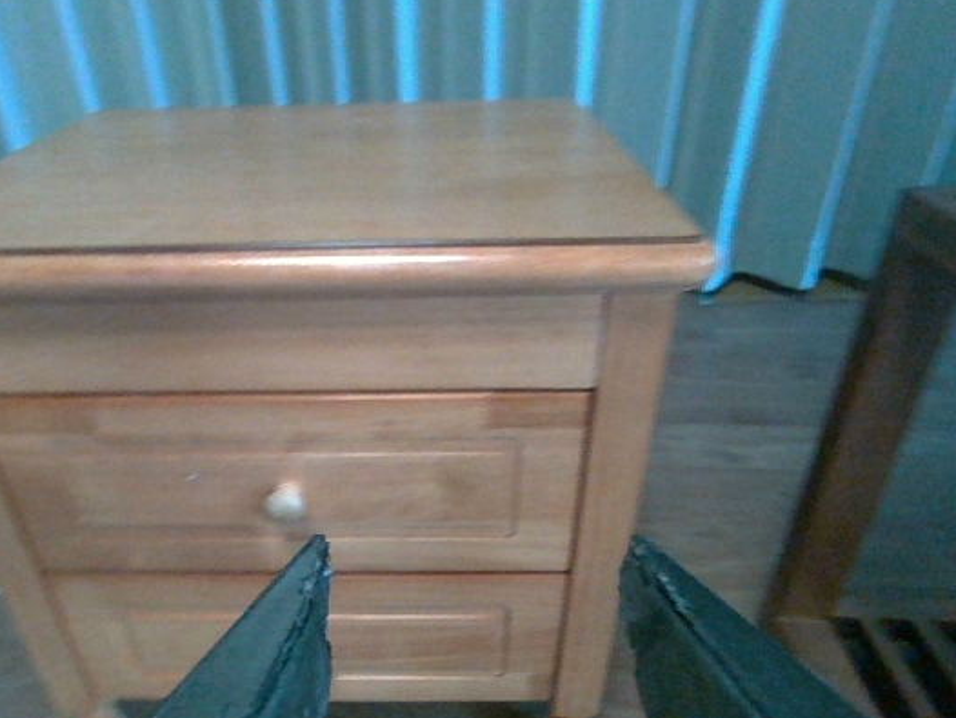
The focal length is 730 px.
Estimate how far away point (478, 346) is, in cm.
41.1
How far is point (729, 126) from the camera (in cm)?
133.6
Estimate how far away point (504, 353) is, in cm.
41.3
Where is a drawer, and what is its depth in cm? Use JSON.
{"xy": [429, 482], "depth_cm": 46.4}
